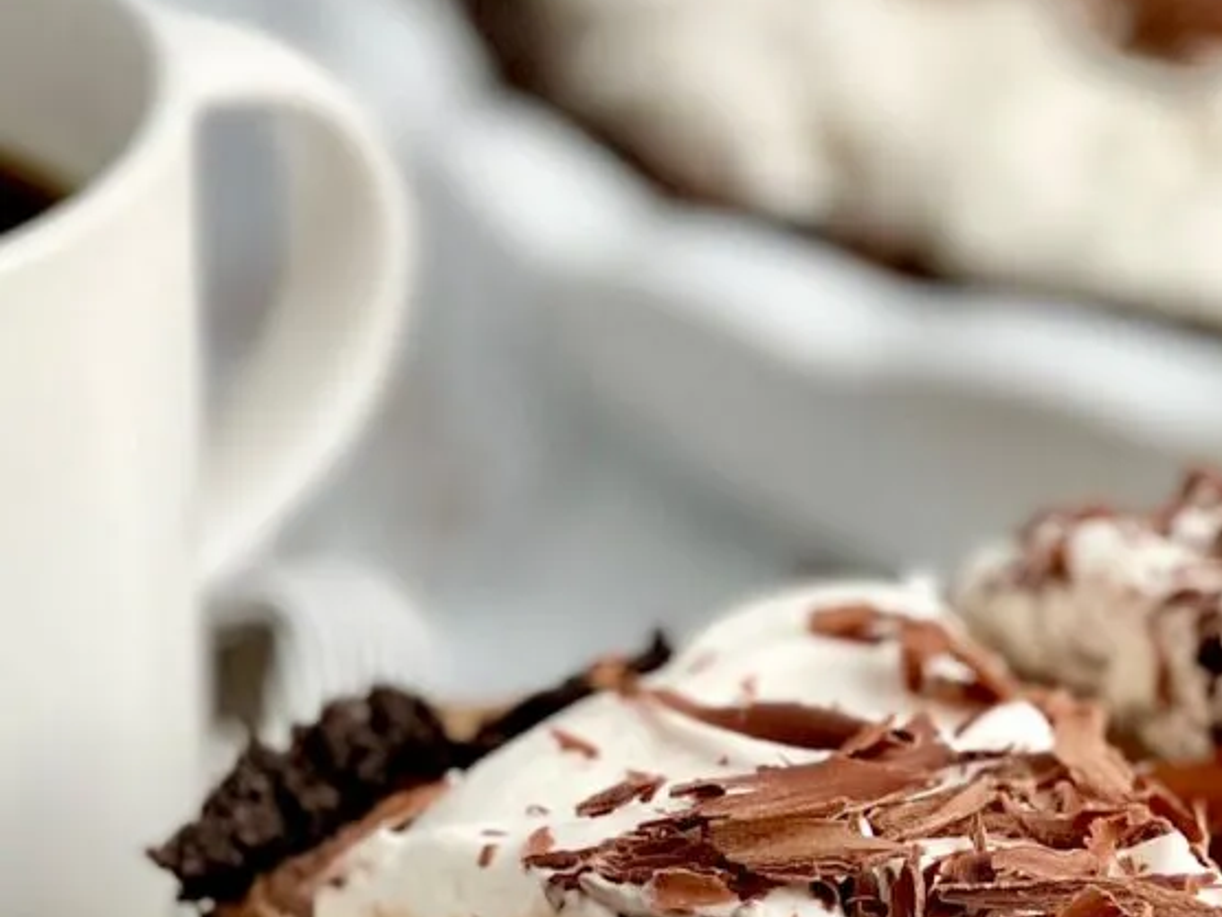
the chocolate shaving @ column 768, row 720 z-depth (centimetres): 42.2
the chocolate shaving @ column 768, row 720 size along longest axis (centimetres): 1.9
